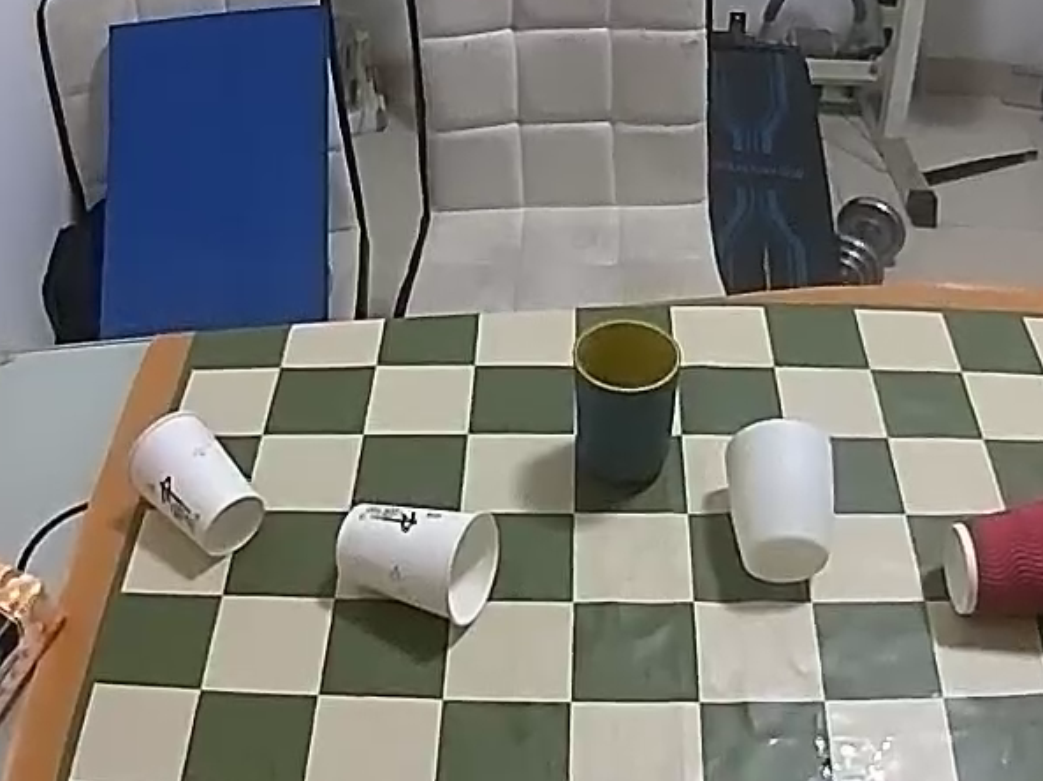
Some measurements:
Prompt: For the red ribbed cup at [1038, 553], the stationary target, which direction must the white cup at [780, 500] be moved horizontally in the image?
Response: right

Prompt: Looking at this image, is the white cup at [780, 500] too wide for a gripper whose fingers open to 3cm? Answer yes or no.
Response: yes

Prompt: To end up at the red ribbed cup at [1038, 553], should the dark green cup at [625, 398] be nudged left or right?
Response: right

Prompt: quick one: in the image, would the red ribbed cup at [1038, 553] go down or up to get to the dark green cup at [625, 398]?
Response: up

